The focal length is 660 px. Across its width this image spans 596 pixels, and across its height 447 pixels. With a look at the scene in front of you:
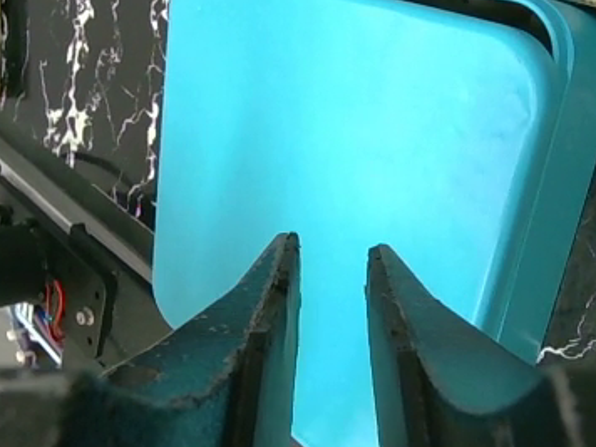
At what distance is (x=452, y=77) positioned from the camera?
0.201 m

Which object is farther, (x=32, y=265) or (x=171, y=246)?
(x=32, y=265)

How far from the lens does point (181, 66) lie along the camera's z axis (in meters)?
0.297

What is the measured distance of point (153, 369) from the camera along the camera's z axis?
0.081m

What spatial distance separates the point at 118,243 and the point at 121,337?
0.069 m

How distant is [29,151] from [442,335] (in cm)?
53.3

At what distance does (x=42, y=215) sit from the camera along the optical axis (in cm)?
54.0

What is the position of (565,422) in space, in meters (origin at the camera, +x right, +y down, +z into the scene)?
(0.016, 0.012, 0.038)

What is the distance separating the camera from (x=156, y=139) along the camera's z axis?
17.02 inches

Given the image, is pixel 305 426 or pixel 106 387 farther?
pixel 305 426

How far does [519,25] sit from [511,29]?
1.5cm

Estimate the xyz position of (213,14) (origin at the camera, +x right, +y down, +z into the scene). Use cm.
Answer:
(-3.6, -8.9, 27.5)

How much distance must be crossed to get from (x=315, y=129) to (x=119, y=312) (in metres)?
0.294

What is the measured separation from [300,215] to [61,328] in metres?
0.352

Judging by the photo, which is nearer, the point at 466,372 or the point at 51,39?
the point at 466,372

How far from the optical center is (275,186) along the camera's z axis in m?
0.266

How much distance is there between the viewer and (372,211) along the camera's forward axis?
0.232 m

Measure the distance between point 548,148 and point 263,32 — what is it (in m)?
0.120

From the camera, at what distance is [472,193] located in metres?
0.203

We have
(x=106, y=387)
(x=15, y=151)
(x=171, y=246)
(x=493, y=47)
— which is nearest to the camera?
(x=106, y=387)

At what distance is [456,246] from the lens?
211 millimetres

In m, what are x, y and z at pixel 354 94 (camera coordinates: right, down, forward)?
(0.020, -0.046, 0.230)

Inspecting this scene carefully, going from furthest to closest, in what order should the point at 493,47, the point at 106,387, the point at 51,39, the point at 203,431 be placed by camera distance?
the point at 51,39
the point at 493,47
the point at 203,431
the point at 106,387
